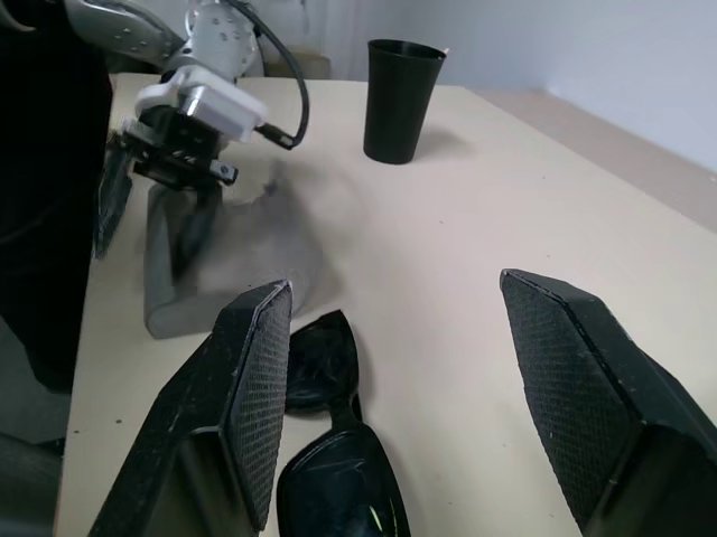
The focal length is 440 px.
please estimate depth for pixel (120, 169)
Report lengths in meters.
Roughly 0.290 m.
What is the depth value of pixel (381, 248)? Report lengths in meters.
Roughly 0.362 m.
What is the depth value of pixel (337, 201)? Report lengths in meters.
Roughly 0.414 m.
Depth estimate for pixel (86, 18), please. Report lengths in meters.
Roughly 0.317 m.
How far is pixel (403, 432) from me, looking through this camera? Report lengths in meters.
Roughly 0.231 m.
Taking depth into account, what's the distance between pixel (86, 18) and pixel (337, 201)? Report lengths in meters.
Roughly 0.236 m.
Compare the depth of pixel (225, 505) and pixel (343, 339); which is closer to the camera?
Pixel (225, 505).
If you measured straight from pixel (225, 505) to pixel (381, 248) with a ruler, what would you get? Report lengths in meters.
Roughly 0.304 m.
